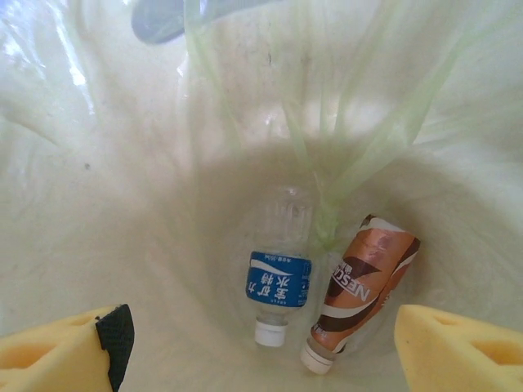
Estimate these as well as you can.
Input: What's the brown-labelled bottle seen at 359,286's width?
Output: 5.3 centimeters.
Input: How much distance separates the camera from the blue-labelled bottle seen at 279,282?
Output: 30.4 centimeters.
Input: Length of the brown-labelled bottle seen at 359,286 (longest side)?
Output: 16.7 centimeters.
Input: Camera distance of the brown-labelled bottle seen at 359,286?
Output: 29.8 centimeters.
